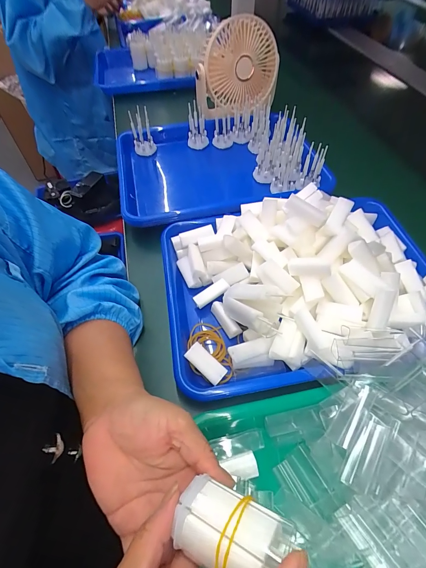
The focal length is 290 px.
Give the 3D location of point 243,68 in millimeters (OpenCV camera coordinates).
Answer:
(55, -390, 530)

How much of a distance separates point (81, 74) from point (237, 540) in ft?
3.88

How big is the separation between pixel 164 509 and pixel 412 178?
1.20 metres

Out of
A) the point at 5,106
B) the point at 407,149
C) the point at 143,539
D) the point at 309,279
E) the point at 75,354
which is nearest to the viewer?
the point at 143,539

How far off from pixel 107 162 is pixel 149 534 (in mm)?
1200

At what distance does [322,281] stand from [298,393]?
0.12 m

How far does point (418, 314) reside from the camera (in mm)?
303

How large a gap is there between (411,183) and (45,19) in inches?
46.39

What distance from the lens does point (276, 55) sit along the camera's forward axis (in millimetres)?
516

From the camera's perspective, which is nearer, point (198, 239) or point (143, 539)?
point (143, 539)

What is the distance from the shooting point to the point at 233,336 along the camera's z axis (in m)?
0.34

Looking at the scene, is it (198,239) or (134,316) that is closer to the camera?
(134,316)

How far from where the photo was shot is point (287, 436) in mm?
272

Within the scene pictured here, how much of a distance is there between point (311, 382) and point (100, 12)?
1248mm

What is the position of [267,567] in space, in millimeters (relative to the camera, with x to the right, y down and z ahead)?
(27, 139, 143)

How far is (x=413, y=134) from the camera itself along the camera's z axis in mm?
869

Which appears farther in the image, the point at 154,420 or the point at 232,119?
the point at 232,119

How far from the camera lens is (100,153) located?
1.11 meters

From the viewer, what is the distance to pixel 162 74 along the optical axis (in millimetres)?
673

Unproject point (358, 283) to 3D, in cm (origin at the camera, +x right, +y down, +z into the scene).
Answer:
(15.7, 0.0, 31.5)

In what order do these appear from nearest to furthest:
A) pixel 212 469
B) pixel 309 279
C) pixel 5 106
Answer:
pixel 212 469 → pixel 309 279 → pixel 5 106

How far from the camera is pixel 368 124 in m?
0.87

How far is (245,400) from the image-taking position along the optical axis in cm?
28.1
